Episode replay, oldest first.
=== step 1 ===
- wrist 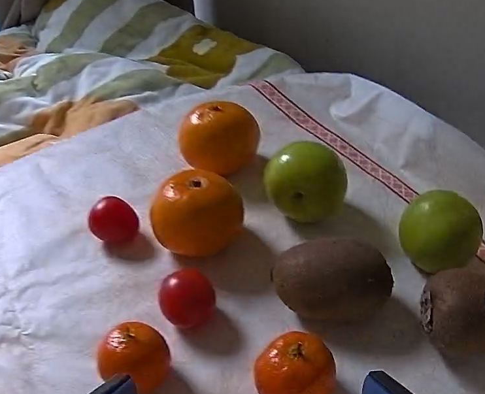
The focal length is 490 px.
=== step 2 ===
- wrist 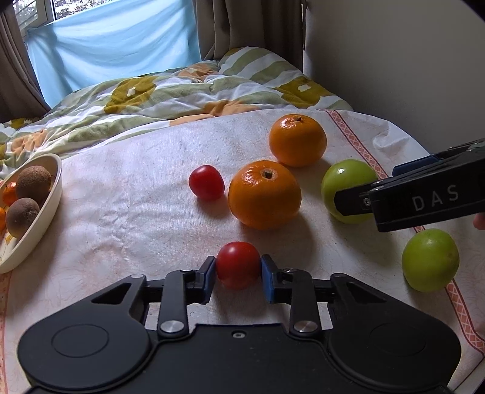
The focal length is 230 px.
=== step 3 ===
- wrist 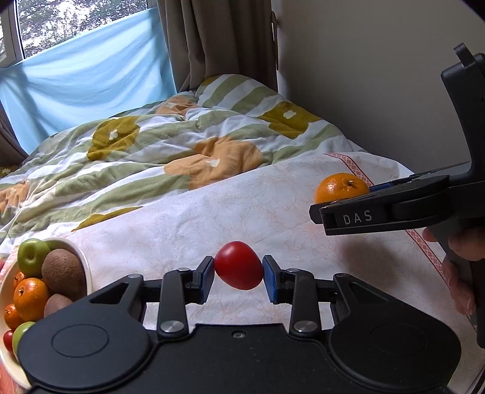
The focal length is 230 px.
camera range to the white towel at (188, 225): 27 cm.
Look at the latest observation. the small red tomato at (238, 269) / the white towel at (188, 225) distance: 15 cm.
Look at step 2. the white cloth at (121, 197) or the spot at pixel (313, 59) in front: The white cloth at (121, 197).
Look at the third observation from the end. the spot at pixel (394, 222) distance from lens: 33 cm.
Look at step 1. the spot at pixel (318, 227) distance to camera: 33 cm.
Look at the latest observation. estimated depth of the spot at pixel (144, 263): 23 cm.
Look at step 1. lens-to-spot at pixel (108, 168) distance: 39 cm.
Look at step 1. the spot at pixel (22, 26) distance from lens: 122 cm.
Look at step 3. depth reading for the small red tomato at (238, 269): 14 cm.
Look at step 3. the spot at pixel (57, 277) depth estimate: 18 cm.
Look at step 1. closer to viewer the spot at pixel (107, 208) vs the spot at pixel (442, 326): The spot at pixel (442, 326).
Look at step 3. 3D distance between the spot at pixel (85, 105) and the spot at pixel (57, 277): 135 cm.
